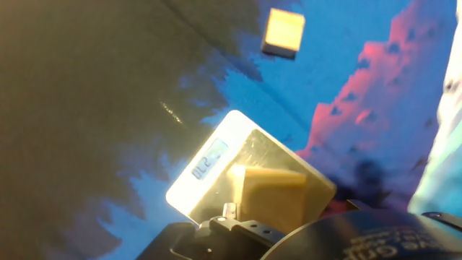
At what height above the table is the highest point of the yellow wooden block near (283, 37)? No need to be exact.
3 cm
